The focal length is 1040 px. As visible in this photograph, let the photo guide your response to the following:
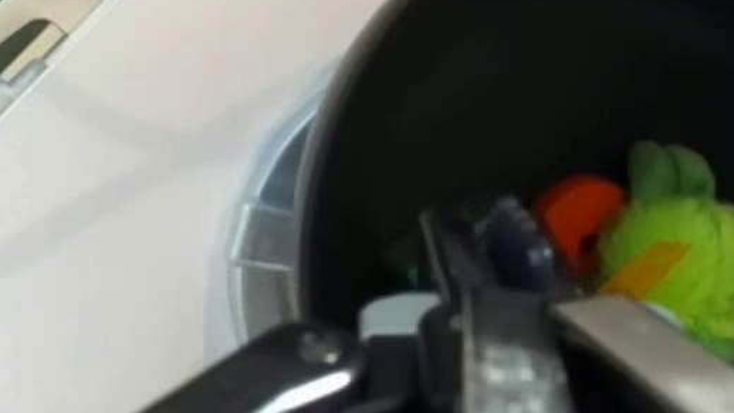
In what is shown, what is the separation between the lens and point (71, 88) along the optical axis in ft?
0.917

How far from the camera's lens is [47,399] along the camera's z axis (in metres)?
0.291

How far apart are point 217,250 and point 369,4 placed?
8.5cm

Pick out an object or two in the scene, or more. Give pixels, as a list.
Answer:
- plastic fruits [713,243]

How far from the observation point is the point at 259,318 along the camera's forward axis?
0.980 feet

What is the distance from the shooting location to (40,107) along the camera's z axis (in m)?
0.277

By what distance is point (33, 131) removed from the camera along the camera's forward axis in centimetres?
27.8

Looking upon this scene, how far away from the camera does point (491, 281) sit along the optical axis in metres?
0.153

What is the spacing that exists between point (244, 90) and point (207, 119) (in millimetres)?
14

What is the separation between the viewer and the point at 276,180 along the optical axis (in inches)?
11.53

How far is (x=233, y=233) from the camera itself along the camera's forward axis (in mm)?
302

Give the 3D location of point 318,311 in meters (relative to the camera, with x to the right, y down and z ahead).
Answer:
(-0.009, 0.019, 0.190)

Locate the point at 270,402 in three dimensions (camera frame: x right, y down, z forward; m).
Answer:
(-0.010, 0.020, 0.107)
